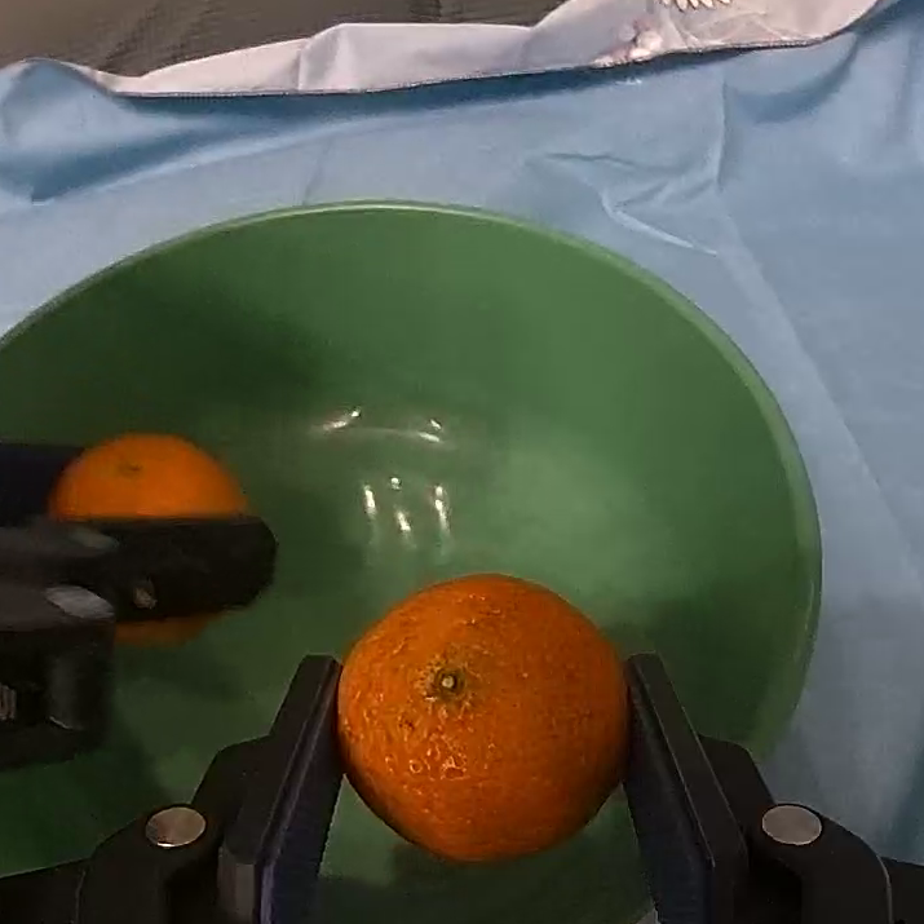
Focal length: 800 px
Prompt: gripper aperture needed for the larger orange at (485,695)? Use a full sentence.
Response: The physical width of the larger orange at (485,695) comes out to 3.9 centimeters.

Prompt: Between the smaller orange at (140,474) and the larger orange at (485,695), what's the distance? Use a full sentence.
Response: Measured in 3D, the distance from the smaller orange at (140,474) to the larger orange at (485,695) is 8.9 centimeters.

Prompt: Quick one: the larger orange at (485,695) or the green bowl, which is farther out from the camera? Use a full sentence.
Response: Of the two, the green bowl and the larger orange at (485,695), the farther is the green bowl.

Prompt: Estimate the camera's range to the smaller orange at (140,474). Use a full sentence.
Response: The camera sees the smaller orange at (140,474) at a depth of 14.8 centimeters.

